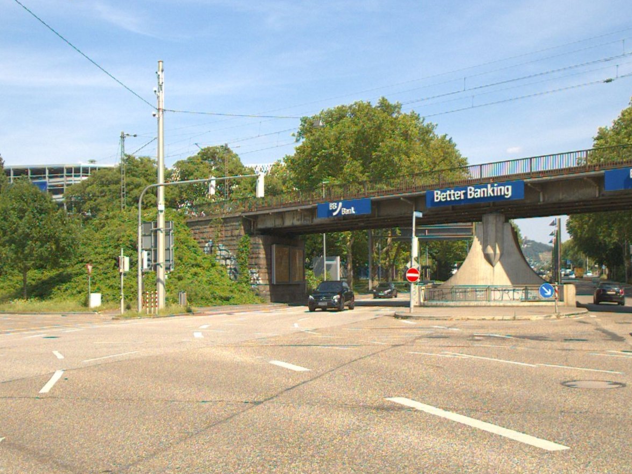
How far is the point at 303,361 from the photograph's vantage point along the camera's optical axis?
13467 mm

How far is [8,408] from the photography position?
30.8ft

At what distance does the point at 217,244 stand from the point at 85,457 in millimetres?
59330

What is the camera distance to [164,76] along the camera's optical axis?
154 ft

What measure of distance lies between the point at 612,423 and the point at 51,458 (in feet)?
16.1

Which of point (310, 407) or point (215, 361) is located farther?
point (215, 361)

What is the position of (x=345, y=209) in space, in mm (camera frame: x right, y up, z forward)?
(1804, 1611, 54746)

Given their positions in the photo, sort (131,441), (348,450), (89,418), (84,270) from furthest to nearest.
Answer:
(84,270), (89,418), (131,441), (348,450)

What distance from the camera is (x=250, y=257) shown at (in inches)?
2496

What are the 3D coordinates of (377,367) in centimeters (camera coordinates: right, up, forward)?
(88, -178, 1247)

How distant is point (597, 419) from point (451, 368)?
13.4 feet

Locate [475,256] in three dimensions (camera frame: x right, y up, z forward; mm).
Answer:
(8614, -1013, 47347)

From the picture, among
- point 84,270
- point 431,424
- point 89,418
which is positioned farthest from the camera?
point 84,270

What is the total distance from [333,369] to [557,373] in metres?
3.05

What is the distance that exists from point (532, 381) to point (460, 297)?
33349mm

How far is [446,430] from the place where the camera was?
757 centimetres

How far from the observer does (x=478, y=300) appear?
142ft

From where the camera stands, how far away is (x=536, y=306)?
39598 millimetres

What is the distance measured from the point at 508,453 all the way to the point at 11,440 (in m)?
4.19

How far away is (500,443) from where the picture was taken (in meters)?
7.13

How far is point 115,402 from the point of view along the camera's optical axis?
379 inches

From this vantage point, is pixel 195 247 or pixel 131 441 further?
pixel 195 247

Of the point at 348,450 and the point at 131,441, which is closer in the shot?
the point at 348,450
